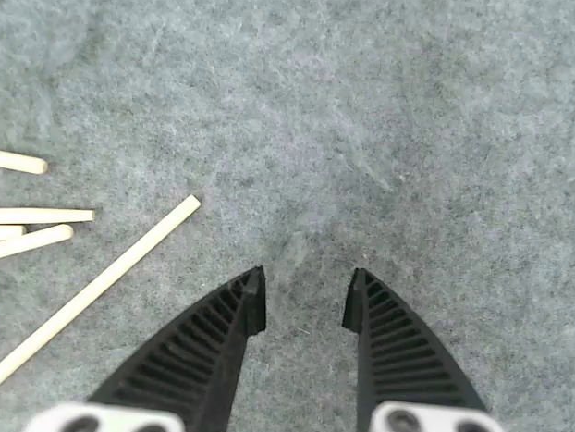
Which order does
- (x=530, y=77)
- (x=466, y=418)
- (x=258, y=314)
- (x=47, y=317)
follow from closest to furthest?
(x=466, y=418), (x=258, y=314), (x=47, y=317), (x=530, y=77)

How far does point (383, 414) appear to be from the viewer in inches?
2.89

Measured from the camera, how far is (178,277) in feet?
0.521

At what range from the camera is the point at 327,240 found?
0.543 ft

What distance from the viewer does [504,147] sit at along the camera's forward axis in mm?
178

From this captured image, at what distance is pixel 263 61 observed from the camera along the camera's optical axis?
172 mm

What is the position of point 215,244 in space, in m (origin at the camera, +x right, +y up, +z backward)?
(-0.028, -0.011, -0.162)

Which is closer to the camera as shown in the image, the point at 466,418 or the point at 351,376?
the point at 466,418

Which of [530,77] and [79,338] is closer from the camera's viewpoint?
[79,338]

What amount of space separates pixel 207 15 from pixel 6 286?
128mm

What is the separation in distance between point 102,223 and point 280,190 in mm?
68

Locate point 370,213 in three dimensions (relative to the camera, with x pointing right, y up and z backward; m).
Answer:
(0.034, 0.001, -0.169)

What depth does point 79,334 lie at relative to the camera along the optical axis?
0.153 m

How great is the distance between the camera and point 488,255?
0.564 ft

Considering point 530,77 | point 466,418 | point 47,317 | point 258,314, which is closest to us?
point 466,418

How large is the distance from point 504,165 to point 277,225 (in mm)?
101

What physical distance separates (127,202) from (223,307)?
0.071 metres

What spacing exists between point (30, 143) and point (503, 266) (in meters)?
0.192

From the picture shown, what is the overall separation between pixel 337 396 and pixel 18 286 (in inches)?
4.86

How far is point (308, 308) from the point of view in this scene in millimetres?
161

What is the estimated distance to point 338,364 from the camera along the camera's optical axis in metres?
0.160

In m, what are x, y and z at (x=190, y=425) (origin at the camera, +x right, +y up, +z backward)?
(-0.017, -0.038, -0.076)

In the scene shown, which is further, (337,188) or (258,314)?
(337,188)
